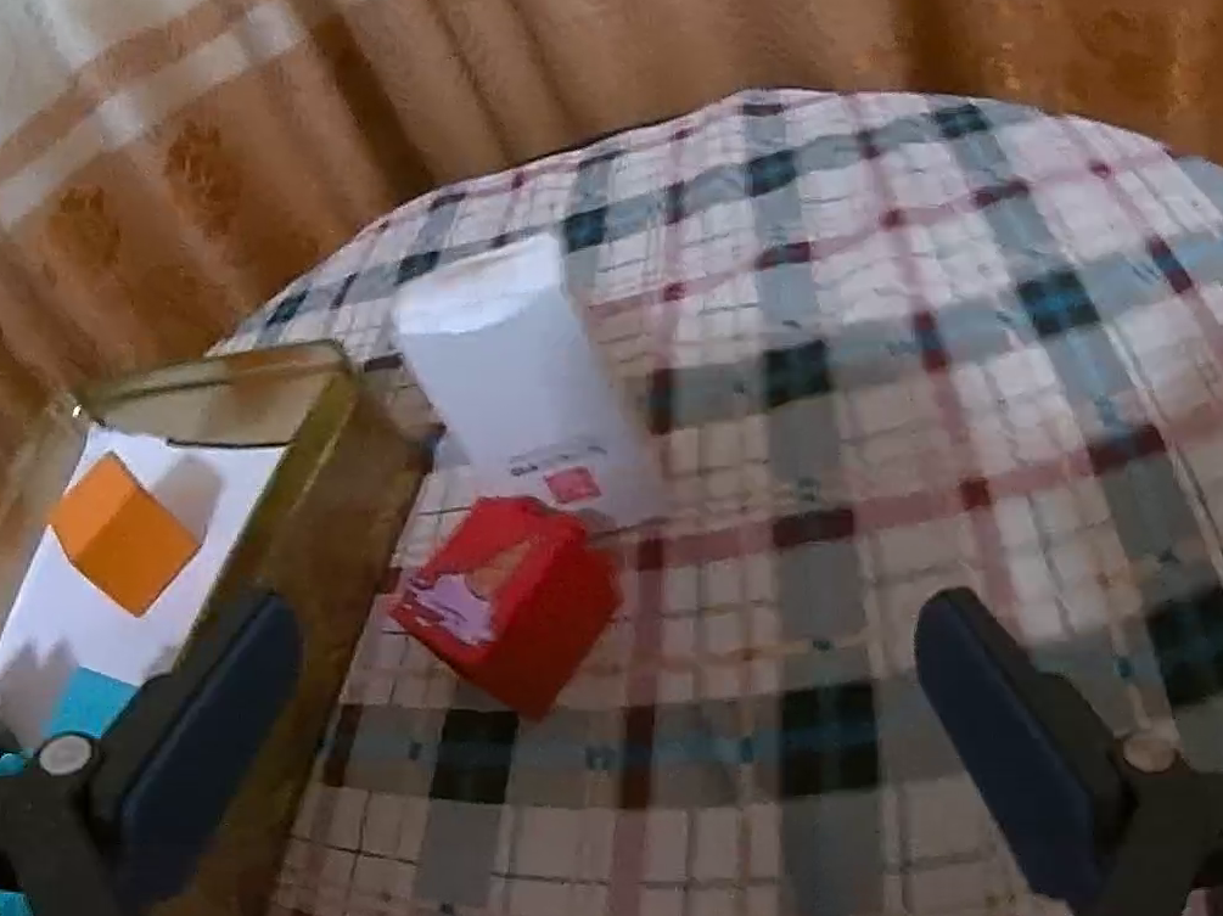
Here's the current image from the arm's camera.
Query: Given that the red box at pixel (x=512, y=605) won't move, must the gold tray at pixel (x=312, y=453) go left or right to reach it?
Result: right
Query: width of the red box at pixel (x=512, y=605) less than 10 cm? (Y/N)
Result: Y
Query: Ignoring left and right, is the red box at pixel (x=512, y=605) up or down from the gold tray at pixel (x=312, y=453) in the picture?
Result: down
